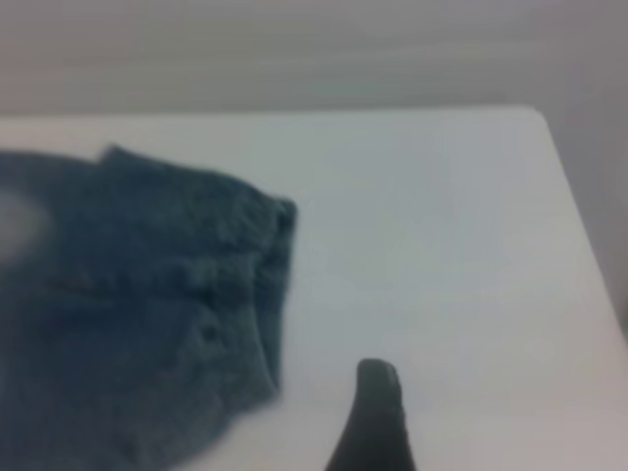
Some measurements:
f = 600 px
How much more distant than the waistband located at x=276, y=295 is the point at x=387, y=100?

0.243 m

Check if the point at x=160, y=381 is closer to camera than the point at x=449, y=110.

yep

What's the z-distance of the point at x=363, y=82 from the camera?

0.809 m

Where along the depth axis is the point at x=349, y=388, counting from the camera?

0.521 m

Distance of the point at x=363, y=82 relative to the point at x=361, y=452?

0.764 m

